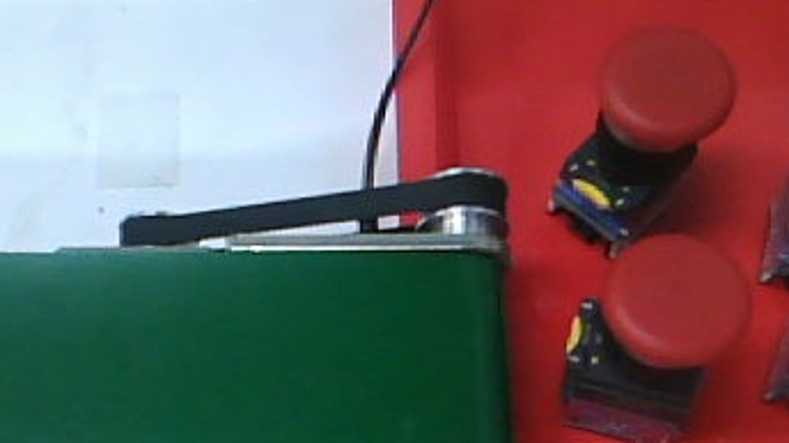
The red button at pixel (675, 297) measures 3.6 cm across.
